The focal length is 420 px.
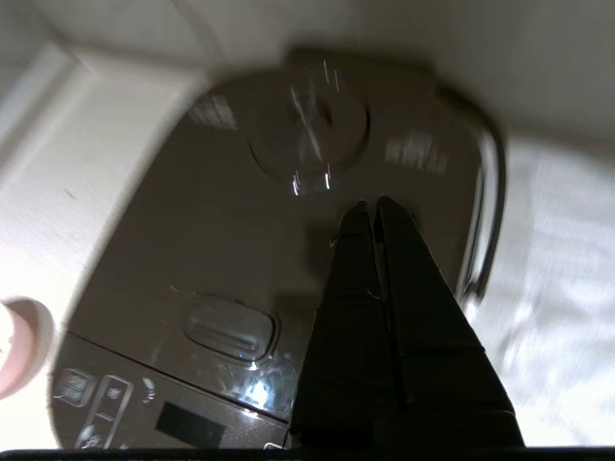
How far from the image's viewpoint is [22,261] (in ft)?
1.863

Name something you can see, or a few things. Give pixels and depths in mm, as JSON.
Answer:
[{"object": "oval release button", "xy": [231, 328], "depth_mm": 250}, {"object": "lid", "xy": [221, 224], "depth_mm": 279}, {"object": "steam vent", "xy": [311, 127], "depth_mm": 288}]

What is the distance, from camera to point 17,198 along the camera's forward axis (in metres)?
0.618

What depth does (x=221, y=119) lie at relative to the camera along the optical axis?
12.35 inches

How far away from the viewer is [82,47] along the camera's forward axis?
0.674 metres

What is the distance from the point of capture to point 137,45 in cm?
61.5

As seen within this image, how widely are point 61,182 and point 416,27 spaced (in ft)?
1.699

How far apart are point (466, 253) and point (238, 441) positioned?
16.5 centimetres

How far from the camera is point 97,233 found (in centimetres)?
56.2

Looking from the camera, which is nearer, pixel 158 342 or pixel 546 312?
pixel 158 342

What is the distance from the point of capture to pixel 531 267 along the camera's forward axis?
40.2 centimetres

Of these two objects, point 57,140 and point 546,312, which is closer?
point 546,312

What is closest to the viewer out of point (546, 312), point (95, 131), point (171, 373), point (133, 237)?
point (171, 373)

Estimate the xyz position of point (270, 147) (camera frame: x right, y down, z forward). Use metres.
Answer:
(-0.026, -0.058, 0.292)

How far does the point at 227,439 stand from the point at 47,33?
696mm

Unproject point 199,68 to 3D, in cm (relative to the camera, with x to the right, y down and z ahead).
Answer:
(-15.2, -22.9, 60.2)

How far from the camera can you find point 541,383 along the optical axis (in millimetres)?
365

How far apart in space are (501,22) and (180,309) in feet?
1.174
